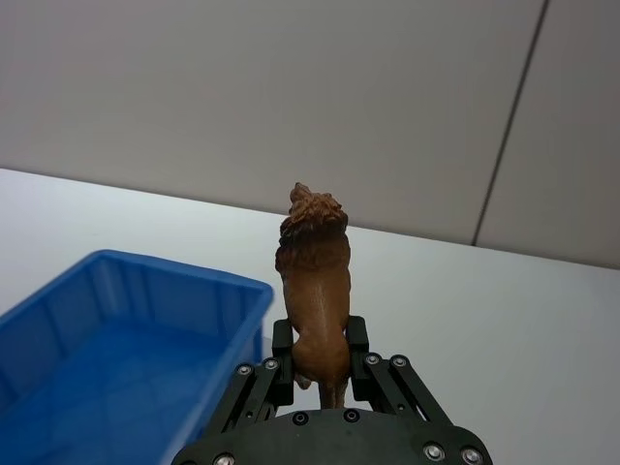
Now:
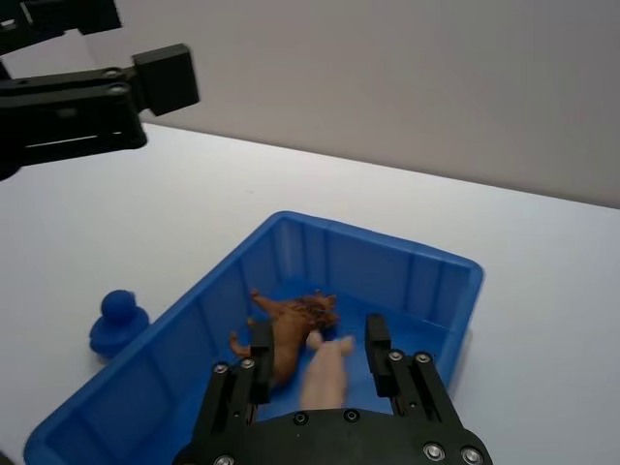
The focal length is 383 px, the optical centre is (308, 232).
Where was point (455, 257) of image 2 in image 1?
[253, 281]
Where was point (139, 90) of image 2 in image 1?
moved
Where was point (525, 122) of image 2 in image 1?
[338, 165]
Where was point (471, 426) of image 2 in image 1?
hidden
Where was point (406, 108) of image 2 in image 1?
[242, 153]
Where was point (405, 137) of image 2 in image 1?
[245, 179]
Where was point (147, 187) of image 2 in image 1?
out of view
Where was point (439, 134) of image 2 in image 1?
[272, 176]
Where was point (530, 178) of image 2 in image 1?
[349, 212]
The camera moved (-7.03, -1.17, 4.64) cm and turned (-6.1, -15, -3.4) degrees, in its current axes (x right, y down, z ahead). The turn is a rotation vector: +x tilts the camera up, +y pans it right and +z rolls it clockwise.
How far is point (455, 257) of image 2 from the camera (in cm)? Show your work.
Same point in image 1: (253, 281)
Lens distortion: small
Without the rotation = (253, 281) rotated by (6.1, 15, 3.4) degrees = (352, 239)
Disparity in x = 352 - 455 = -103 px
Pixels from centre = 352 - 308 = 44 px
Depth = (focal length · move right - pixels from centre · move ahead) / disparity = (383 · (-7.03) - 44 · 4.64) / (-103) = (-2692.49 - 204.16) / (-103) = -2896.65 / (-103) = 28.1 cm
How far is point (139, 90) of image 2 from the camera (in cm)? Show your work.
Same point in image 1: it moved, so can't triangulate
Estimated depth ≈ 12.4 cm
